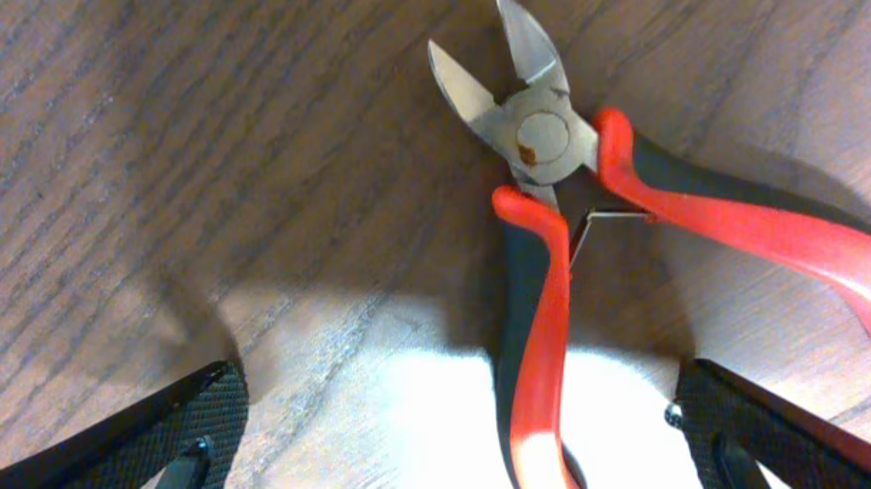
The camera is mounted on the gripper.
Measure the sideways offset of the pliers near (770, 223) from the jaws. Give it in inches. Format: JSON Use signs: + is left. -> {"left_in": -2.0}
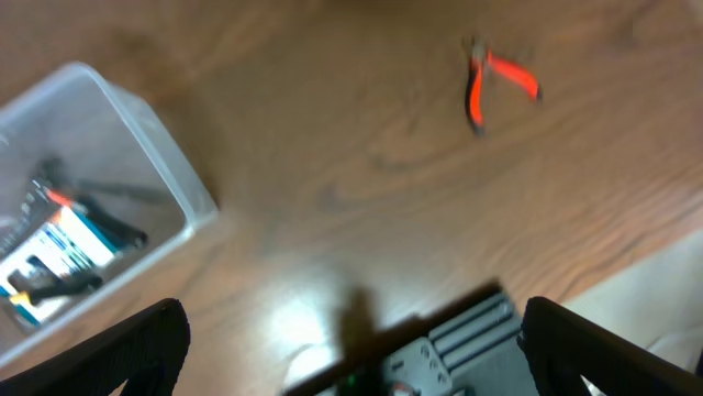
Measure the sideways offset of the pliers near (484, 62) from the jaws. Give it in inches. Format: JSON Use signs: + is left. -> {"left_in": -6.1}
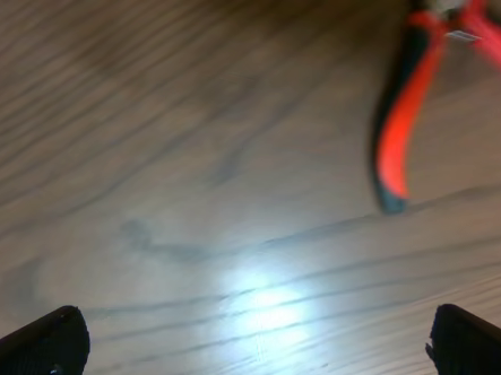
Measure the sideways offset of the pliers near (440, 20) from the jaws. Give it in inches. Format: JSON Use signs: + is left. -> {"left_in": -2.8}
